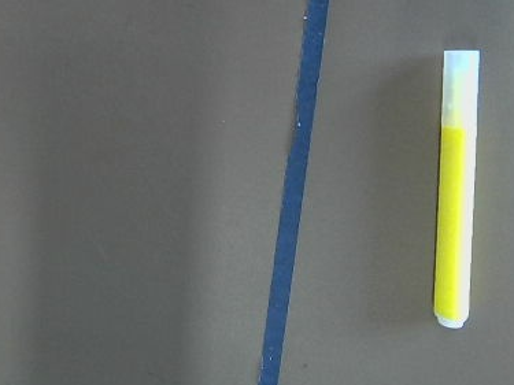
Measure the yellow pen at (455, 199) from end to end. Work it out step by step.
Physical size ≈ 13.1 cm
Edges: (450, 328), (462, 51)
Apparent size = √((462 − 450)² + (328 − 51)²) = 277 px
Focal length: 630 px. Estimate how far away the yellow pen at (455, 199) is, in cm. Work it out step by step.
Distance from the camera = focal length × physical size ÷ apparent size = 630 × 13.1 ÷ 277 = 29.8 cm
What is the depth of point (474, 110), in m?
0.293
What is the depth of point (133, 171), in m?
0.321
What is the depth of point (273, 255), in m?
0.317
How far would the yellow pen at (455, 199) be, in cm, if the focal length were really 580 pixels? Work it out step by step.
Distance from the camera = focal length × physical size ÷ apparent size = 580 × 13.1 ÷ 277 = 27.4 cm
